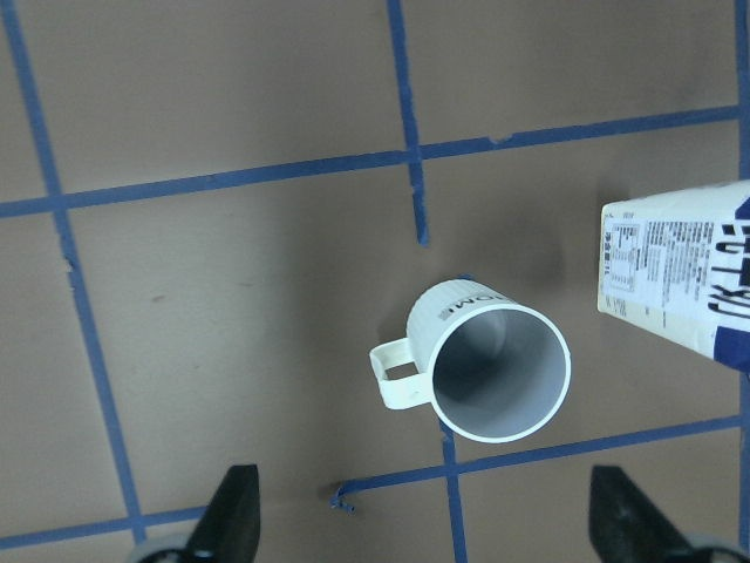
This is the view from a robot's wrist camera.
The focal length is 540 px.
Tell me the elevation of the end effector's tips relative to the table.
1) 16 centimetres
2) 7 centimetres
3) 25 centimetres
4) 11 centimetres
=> 3
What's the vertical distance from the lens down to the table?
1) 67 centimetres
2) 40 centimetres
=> 2
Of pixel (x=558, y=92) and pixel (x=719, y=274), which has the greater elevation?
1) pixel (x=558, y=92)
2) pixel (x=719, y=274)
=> 2
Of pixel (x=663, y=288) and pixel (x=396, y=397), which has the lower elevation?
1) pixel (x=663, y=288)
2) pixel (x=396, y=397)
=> 2
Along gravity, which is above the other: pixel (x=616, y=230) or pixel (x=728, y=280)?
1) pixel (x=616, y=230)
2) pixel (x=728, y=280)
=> 2
